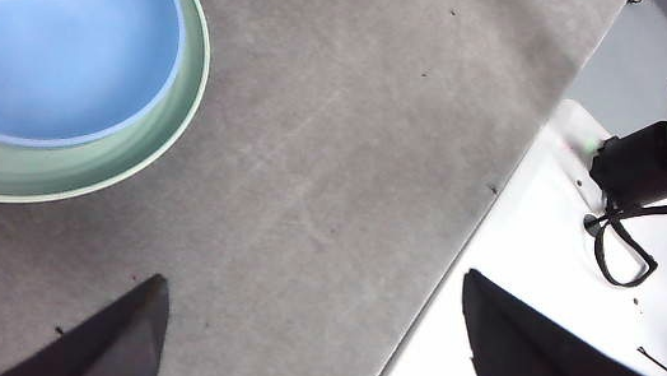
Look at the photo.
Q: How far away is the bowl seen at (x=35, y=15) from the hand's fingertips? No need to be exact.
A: Around 27 cm, I'd say.
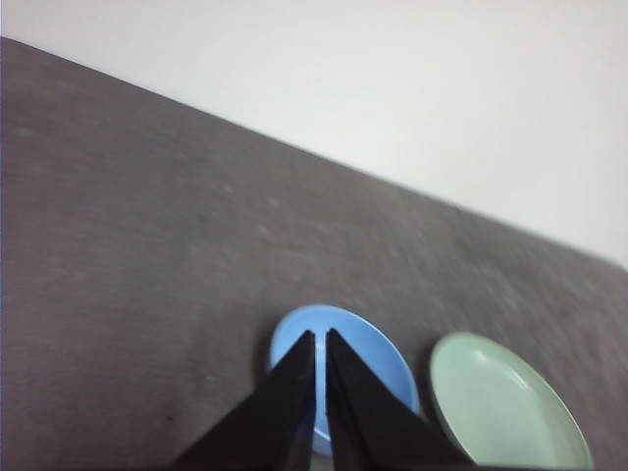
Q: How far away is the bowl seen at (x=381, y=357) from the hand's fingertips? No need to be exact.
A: Around 31 cm, I'd say.
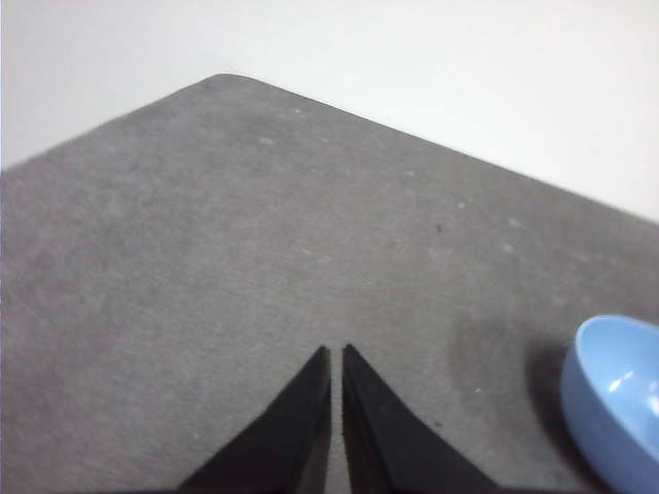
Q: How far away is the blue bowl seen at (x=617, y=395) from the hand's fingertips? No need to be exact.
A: Around 28 cm, I'd say.
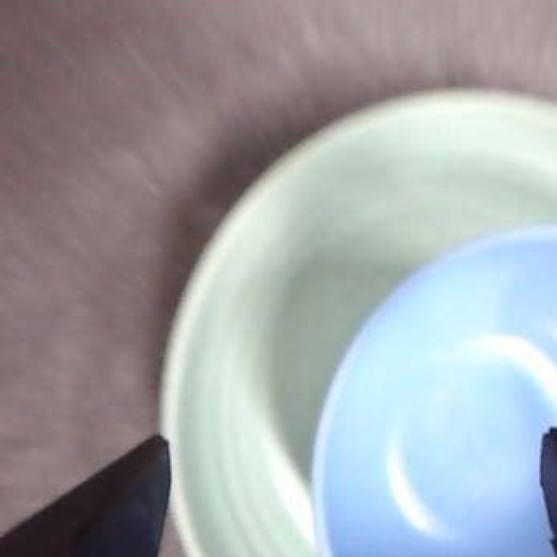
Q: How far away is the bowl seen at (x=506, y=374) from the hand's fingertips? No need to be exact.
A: Around 14 cm, I'd say.
